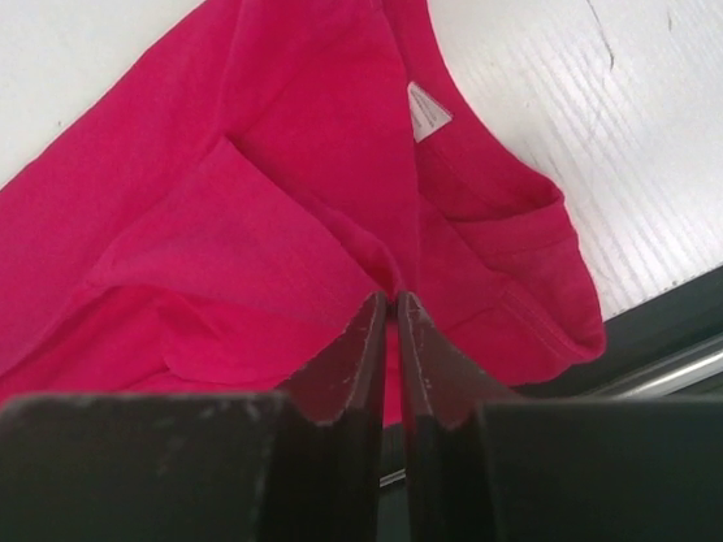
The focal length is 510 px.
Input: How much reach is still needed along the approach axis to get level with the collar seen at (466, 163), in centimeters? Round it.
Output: 10 cm
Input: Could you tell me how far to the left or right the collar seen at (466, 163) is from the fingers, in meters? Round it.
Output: right by 0.04 m
